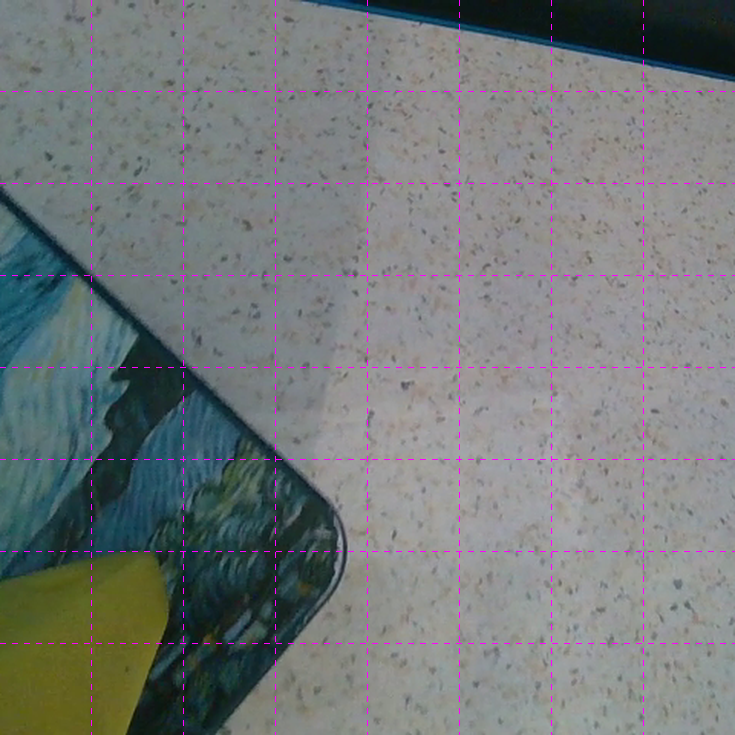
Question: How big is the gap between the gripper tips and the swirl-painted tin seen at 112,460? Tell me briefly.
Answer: Distance is 0.070 meters.

